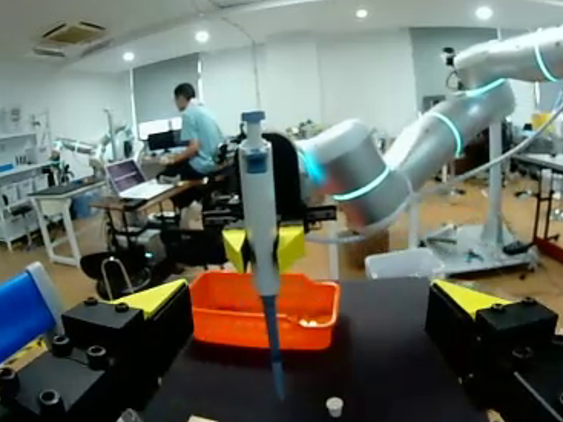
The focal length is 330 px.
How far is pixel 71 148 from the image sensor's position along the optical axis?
235.9 cm

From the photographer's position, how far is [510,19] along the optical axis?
3.516m

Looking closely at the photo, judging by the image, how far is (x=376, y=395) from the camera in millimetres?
420

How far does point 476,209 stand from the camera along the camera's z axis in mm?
3173

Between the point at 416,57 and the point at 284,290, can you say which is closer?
the point at 284,290

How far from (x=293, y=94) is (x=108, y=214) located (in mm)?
3894

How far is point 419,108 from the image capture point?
4785 mm

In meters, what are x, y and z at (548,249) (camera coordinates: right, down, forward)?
(2.045, 0.387, 1.903)

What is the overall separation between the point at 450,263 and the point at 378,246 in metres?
0.550

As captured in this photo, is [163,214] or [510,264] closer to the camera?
[510,264]

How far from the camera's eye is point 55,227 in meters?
3.867

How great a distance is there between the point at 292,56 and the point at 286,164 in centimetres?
521.8

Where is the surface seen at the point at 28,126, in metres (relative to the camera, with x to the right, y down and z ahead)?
(-3.761, -1.054, 3.603)

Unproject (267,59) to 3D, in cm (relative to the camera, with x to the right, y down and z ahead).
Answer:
(-26.0, -251.1, 500.7)

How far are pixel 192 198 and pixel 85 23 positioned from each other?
8.639 ft

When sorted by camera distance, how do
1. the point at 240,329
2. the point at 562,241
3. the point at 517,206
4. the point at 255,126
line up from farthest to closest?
the point at 517,206 > the point at 562,241 > the point at 240,329 > the point at 255,126

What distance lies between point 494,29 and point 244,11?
4312mm

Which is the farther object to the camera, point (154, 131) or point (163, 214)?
point (154, 131)

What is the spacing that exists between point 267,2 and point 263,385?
154.38 inches

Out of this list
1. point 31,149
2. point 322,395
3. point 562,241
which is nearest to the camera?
point 322,395

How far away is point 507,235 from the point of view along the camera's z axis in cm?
212.7

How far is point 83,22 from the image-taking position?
2.840 metres

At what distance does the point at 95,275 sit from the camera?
125.8 cm
